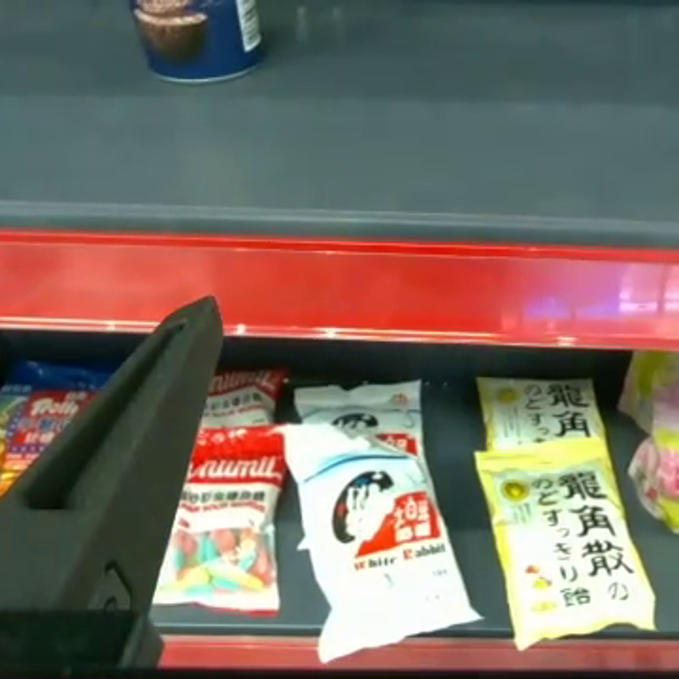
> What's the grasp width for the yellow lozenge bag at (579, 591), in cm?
10.4 centimeters
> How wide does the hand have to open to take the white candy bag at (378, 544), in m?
0.104 meters
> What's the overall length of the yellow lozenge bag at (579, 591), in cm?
16.0 centimeters
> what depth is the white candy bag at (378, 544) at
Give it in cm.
47.4 centimeters
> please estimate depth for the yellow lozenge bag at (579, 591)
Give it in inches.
18.4 inches
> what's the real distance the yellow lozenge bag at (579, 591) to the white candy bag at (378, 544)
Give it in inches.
6.1 inches
